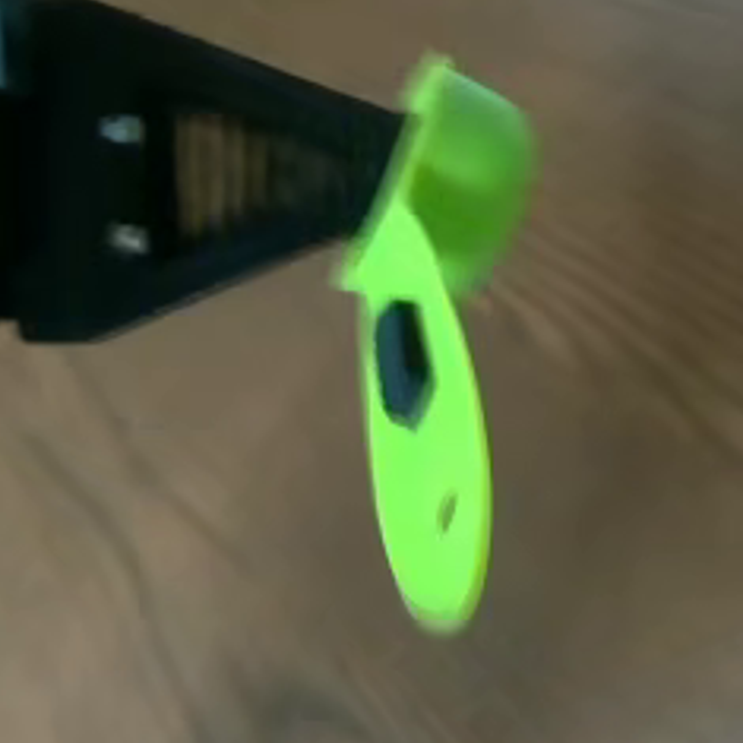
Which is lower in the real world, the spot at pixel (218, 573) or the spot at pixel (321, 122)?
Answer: The spot at pixel (218, 573)
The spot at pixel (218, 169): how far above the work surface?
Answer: 0.277 metres
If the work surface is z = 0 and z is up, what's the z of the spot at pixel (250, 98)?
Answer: 0.282 metres
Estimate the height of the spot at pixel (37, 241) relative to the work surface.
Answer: 0.295 metres
